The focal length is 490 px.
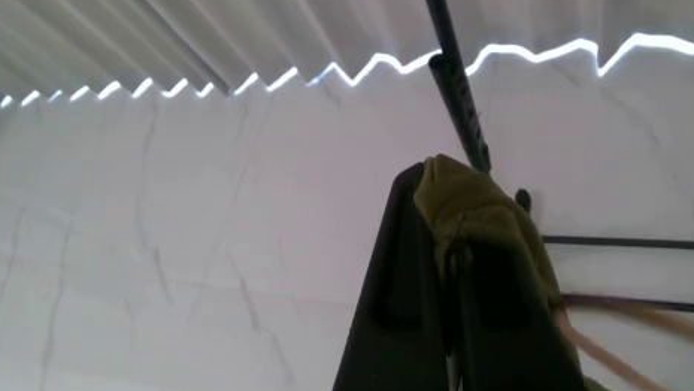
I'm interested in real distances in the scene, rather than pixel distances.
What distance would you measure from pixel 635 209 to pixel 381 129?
0.76 metres

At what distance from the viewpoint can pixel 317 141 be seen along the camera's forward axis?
160.5 cm

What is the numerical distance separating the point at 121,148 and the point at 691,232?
75.94 inches

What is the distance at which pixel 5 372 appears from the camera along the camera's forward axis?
1616mm

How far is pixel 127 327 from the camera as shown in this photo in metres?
1.54

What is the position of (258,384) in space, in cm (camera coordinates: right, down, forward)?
(-22.6, 49.3, 128.4)

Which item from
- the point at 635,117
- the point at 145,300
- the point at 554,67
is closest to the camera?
the point at 635,117

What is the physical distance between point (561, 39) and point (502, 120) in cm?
29.3

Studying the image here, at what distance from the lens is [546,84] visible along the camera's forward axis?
1.35m

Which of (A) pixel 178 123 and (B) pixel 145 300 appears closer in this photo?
(B) pixel 145 300

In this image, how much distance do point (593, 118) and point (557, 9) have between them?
315 millimetres

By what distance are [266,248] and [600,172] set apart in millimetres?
965

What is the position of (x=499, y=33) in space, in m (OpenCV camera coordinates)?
(0.462, -0.491, 1.421)

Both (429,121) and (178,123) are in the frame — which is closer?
(429,121)

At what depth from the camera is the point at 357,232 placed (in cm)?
139.0

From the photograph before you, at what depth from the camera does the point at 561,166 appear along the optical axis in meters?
1.23

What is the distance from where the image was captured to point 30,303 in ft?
5.68

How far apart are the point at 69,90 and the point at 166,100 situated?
1.891 feet

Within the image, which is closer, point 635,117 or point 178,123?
point 635,117

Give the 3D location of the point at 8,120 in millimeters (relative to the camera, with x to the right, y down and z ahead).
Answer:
(-1551, -348, 2342)

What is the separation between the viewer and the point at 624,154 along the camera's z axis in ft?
3.85

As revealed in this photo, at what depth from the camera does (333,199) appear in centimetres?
147.5

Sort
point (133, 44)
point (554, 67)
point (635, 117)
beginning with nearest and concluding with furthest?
1. point (635, 117)
2. point (554, 67)
3. point (133, 44)
